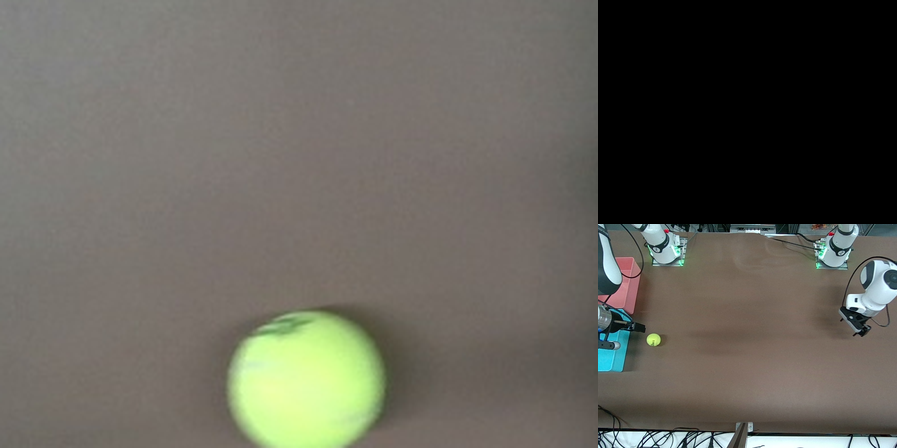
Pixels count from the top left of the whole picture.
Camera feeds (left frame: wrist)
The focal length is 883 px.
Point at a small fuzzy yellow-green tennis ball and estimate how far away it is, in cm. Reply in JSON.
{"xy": [305, 385], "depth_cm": 38.8}
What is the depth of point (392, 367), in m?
0.432
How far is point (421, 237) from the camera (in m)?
0.413
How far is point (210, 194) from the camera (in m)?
0.408
